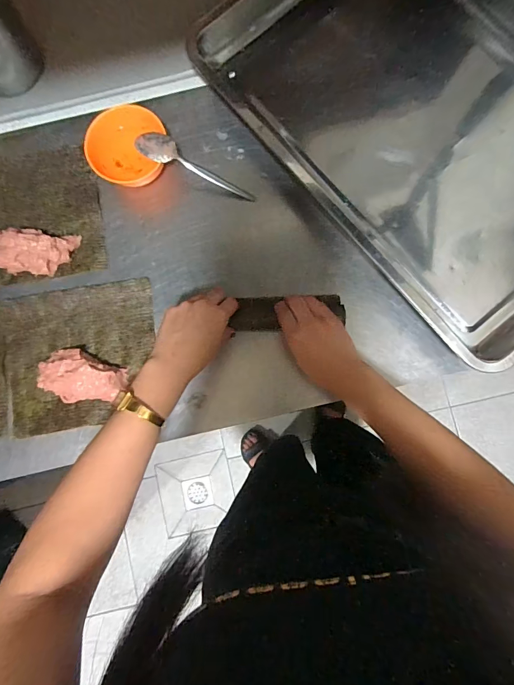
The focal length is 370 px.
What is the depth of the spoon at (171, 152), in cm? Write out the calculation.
Edge pixels: (135, 145), (254, 197)
Real span parallel to the image plane: about 17.6 cm
Apparent span = sqrt((254 - 135)^2 + (197 - 145)^2) = 130 px
Depth = focal length * real span / apparent span = 370 * 17.6 / 130 = 50.1 cm
